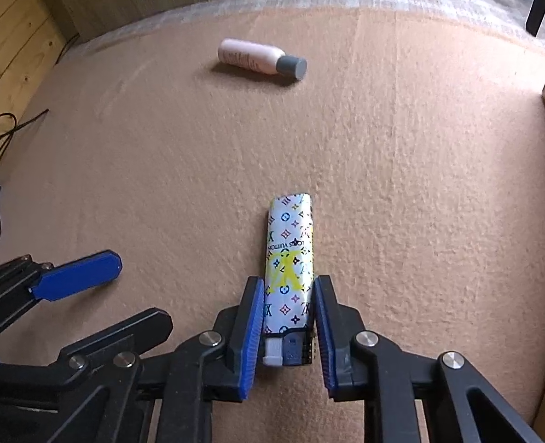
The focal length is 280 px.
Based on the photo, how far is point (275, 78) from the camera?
0.612 feet

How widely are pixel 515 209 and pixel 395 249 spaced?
79mm

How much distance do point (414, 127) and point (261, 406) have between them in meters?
0.177

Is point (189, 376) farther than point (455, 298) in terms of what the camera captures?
No

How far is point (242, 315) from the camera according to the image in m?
0.096

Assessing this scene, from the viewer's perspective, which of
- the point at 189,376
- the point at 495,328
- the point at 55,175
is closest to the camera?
the point at 189,376

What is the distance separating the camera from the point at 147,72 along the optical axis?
0.238m

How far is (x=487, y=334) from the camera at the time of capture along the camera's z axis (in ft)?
0.339

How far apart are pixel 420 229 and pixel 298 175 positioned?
0.238 ft

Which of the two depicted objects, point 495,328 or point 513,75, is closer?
point 495,328

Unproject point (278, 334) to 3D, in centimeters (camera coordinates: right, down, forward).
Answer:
(0.2, 4.8, 11.6)

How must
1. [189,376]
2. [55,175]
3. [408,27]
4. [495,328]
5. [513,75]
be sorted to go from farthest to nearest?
1. [55,175]
2. [408,27]
3. [513,75]
4. [495,328]
5. [189,376]

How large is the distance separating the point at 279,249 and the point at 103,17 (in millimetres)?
479

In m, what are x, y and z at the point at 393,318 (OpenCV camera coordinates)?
(0.057, 0.046, 0.121)

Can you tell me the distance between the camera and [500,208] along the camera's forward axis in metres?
0.119

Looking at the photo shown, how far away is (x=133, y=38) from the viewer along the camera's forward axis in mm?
286

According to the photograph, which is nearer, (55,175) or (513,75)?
(513,75)

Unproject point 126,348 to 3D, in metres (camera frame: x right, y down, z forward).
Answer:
(-0.062, 0.053, 0.099)

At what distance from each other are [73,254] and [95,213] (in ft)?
0.131

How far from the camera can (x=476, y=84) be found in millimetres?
145

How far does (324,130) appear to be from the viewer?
0.532ft

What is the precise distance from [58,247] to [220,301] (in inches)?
6.61

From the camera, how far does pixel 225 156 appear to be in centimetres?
17.4
